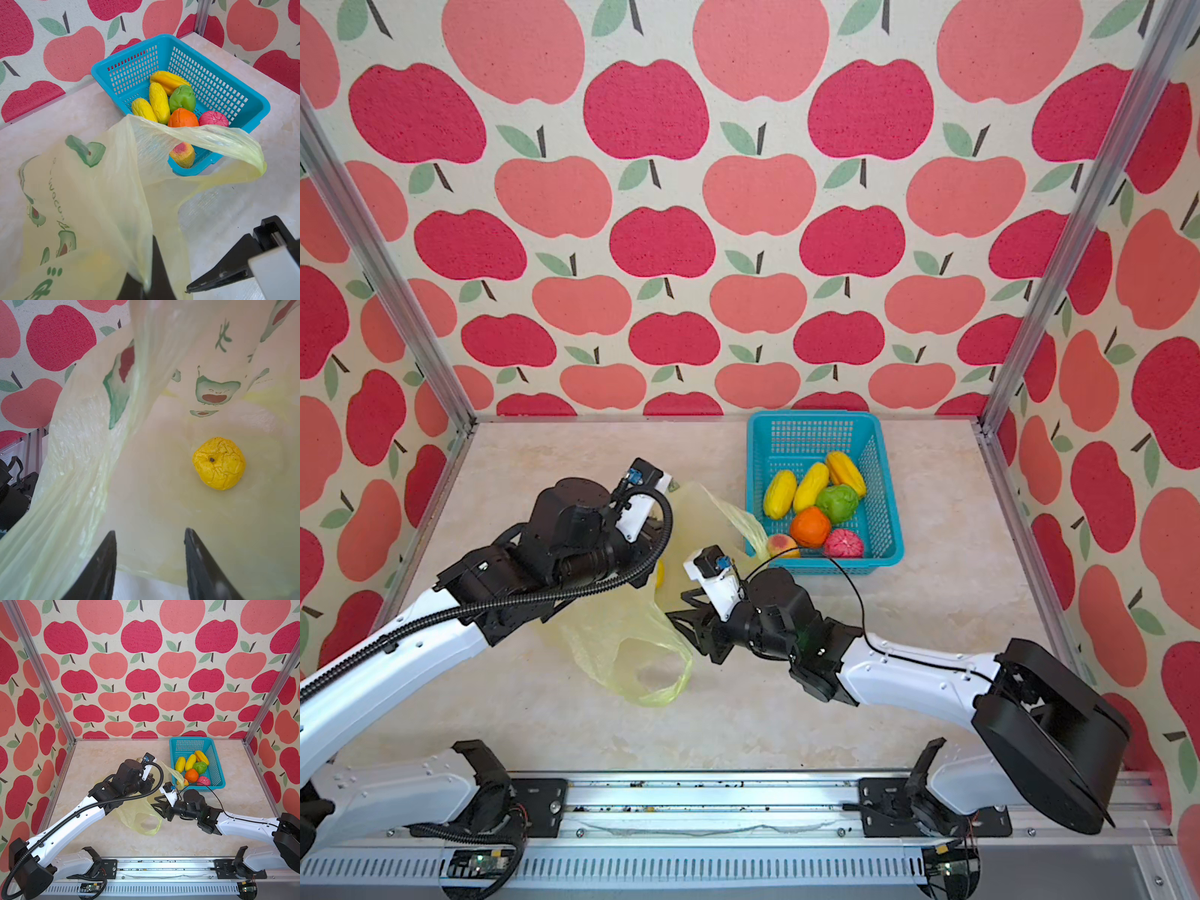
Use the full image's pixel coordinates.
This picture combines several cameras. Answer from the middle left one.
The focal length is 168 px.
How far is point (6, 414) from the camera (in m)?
0.52
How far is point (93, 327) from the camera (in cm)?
49.3
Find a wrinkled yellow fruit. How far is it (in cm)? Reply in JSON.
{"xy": [219, 463], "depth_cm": 23.2}
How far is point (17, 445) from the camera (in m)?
0.54
